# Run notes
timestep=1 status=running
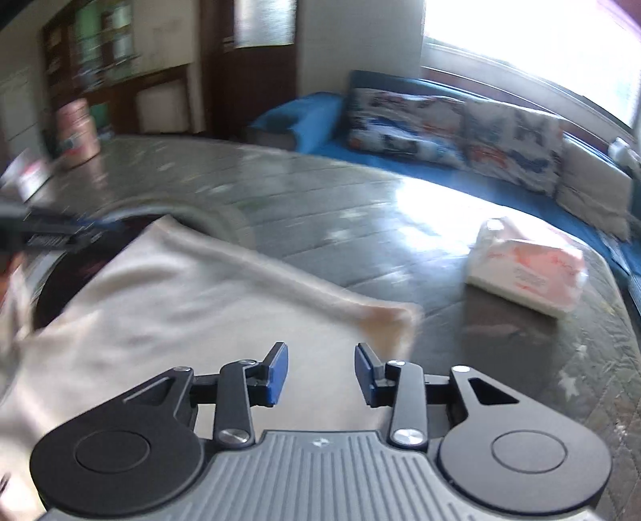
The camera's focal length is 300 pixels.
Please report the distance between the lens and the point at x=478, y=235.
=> around 0.267m
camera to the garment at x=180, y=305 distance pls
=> around 0.227m
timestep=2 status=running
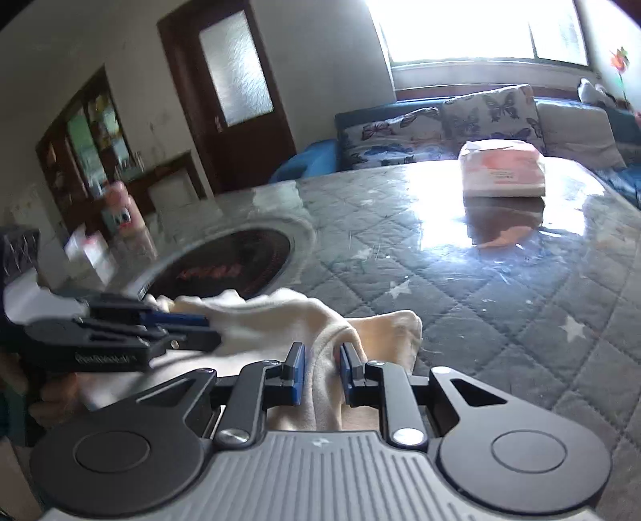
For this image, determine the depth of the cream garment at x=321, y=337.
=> around 0.171m
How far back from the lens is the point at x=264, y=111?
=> around 2.203m
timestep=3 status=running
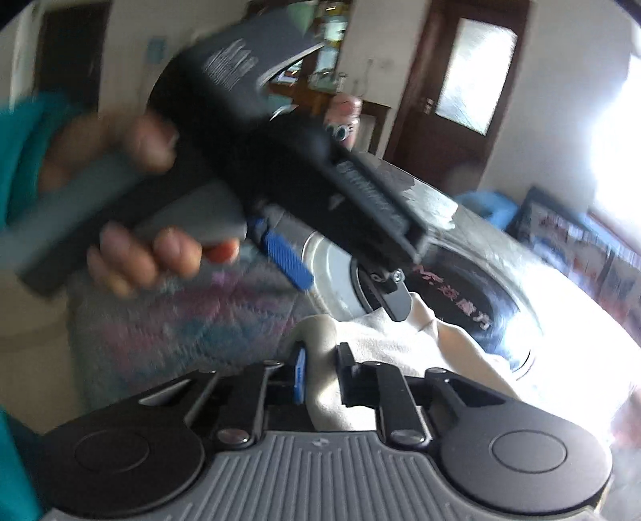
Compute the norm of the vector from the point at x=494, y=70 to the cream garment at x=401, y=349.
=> around 2.621m
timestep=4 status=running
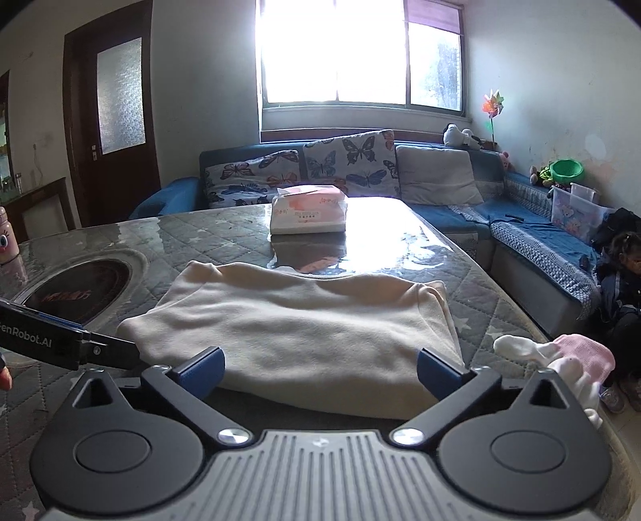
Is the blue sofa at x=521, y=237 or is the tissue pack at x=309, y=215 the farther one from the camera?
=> the blue sofa
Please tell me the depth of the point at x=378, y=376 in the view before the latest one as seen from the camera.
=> around 0.087m
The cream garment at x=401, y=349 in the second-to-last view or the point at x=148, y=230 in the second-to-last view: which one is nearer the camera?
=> the point at x=148, y=230 in the second-to-last view
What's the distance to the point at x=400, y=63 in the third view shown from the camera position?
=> around 1.928m
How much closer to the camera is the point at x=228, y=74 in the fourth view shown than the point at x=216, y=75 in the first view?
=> 0.269m
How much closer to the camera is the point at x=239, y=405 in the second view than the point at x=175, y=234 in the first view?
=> 0.222m
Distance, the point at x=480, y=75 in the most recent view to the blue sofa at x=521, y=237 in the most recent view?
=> around 2.031m
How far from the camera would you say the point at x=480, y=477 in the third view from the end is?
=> around 0.043m
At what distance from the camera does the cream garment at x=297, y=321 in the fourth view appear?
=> around 0.234m
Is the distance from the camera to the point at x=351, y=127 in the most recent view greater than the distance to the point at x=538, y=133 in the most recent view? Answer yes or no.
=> yes
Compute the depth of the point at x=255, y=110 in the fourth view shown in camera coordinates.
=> around 1.809m
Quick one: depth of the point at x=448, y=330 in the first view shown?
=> around 0.223m
